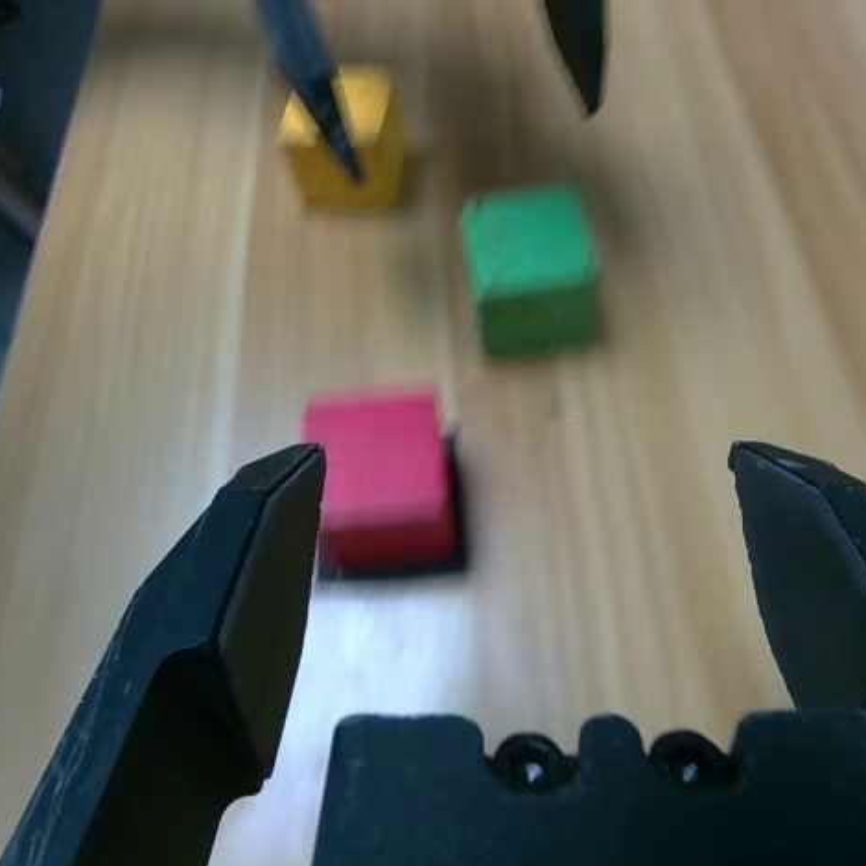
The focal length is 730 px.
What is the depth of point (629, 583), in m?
0.21
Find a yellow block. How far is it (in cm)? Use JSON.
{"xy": [365, 93], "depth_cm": 27.4}
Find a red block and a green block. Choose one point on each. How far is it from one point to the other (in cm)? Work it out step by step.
Red block: pixel (386, 489), depth ≈ 19.4 cm
Green block: pixel (526, 238), depth ≈ 23.6 cm
Gap in the image plane ≈ 8.9 cm
Depth gap = 23.6 - 19.4 = 4.2 cm
Distance = √(gap in the image plane² + depth gap²) = √(8.9² + 4.2²) = 9.8 cm
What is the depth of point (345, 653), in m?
0.20
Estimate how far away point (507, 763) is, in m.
0.06
